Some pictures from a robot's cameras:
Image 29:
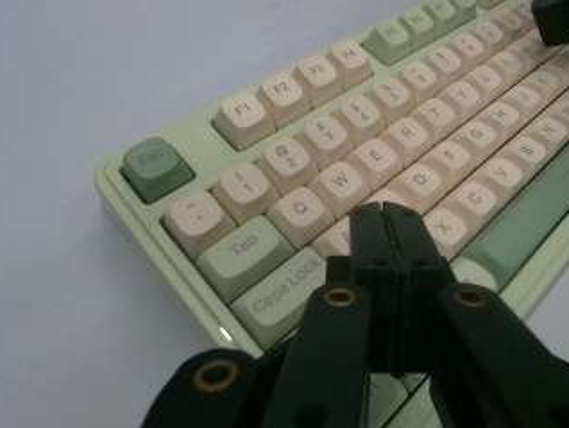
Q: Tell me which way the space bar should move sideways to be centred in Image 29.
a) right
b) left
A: b
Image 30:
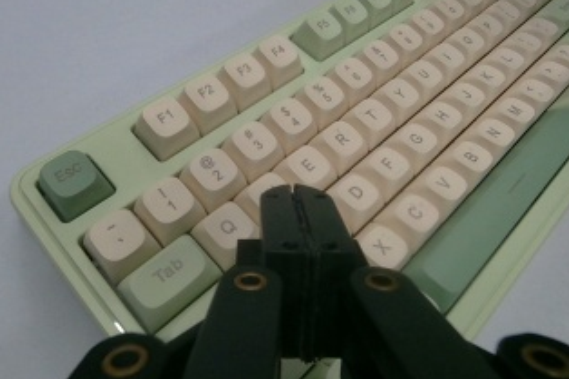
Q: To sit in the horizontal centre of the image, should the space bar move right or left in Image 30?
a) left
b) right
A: a
